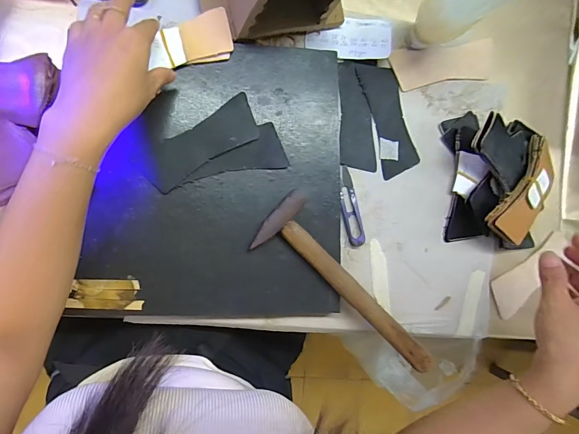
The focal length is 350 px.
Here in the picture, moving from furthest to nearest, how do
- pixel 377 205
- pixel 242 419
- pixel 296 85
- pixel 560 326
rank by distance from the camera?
pixel 377 205
pixel 296 85
pixel 560 326
pixel 242 419

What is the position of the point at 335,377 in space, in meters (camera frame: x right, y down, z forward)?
(0.146, 0.542, 1.193)

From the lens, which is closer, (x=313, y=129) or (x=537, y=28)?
(x=313, y=129)

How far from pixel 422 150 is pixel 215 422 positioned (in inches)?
15.24

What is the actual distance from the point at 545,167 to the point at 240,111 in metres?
0.378

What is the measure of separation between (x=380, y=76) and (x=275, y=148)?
0.555ft

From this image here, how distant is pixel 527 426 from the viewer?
333 mm

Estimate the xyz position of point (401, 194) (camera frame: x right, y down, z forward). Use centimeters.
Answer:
(13.6, -2.7, 45.8)

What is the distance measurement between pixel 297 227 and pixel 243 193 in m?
0.071

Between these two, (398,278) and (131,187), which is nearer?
(131,187)

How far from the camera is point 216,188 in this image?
0.381 metres

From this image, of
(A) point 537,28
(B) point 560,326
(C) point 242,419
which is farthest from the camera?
(A) point 537,28

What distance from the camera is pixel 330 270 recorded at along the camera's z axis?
1.286 ft

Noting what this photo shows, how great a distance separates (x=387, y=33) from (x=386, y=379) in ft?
1.649

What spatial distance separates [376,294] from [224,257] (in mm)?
199

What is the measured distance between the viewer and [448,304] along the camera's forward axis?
0.468 meters

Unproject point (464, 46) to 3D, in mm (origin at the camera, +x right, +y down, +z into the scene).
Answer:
(216, -215, 477)

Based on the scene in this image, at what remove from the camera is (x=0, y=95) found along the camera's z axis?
0.963 feet

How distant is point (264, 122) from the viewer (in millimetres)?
395

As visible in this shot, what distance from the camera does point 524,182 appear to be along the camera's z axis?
455 millimetres

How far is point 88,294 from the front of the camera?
34.5 cm

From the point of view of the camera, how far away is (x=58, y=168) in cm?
24.4

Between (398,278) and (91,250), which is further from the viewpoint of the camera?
(398,278)
